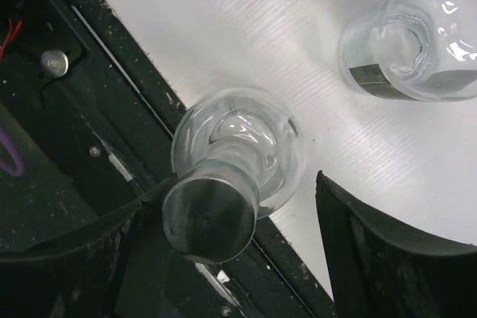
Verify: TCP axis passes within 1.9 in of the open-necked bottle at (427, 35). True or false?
false
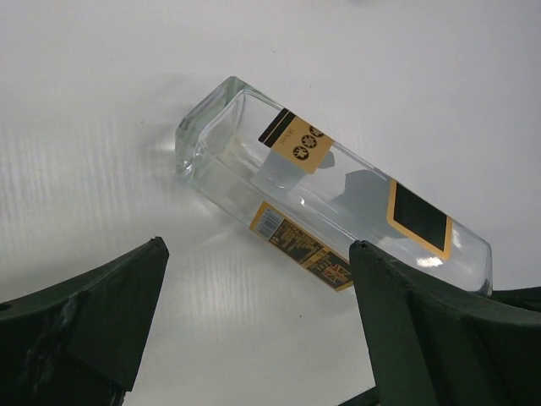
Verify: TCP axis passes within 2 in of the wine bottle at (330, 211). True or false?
true
